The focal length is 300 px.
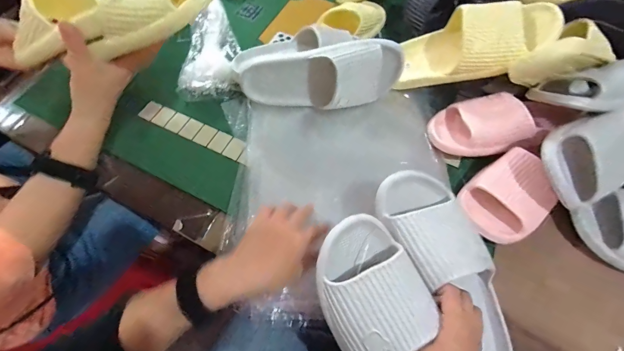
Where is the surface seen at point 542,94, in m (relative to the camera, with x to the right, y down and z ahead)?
(0.346, -0.121, 0.454)

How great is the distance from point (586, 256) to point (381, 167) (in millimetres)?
314

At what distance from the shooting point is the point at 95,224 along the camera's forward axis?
52.5 cm

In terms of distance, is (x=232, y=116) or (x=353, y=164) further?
(x=232, y=116)

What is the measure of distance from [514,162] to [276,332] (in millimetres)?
423

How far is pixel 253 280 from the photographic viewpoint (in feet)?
1.01

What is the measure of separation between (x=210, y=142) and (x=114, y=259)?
0.28 metres

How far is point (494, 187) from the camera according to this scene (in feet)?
1.42

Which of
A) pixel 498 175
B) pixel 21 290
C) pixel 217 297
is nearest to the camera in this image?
pixel 217 297

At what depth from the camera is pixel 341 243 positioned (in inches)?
13.11

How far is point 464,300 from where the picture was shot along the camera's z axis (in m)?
0.31

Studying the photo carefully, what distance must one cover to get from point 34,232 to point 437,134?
55.1cm

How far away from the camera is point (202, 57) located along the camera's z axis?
56.0cm

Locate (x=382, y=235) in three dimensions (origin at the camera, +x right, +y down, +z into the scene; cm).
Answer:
(8.1, 6.9, 34.6)

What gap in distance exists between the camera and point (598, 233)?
428 mm

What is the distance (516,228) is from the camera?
0.42 metres

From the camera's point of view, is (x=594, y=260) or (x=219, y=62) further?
(x=219, y=62)

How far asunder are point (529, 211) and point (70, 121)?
605mm

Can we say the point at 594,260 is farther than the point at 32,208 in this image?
Yes

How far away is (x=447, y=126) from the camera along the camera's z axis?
1.664ft

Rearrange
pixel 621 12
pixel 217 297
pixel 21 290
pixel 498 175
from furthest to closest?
pixel 621 12
pixel 498 175
pixel 21 290
pixel 217 297

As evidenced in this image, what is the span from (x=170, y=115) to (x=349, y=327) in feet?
1.50

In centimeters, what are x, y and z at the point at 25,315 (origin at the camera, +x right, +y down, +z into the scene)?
(-43.2, 21.0, 44.2)
